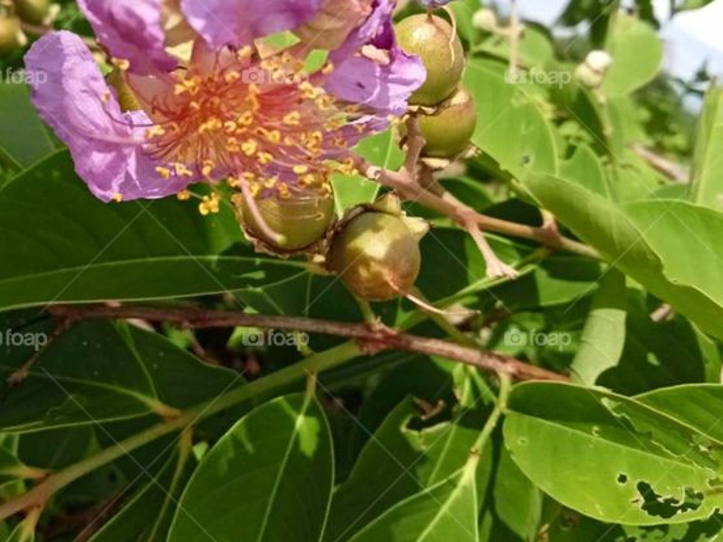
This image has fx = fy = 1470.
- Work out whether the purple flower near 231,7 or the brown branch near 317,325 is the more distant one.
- Comparing the purple flower near 231,7 with the brown branch near 317,325, the object at greater depth is the brown branch.
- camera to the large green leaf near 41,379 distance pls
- Judging by eye, the large green leaf near 41,379 is 33 cm from the camera.
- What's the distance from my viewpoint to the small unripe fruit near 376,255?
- In camera coordinates, the small unripe fruit near 376,255 has a depth of 28 cm.
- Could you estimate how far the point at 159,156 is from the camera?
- Relative to the camera, the point at 159,156 sits at a depth of 27 cm.
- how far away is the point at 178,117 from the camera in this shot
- The point at 178,117 lies at roughly 27 cm from the camera.
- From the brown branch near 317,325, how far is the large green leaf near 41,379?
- The direct distance between the brown branch near 317,325 and the large green leaf near 41,379 works out to 7 cm.
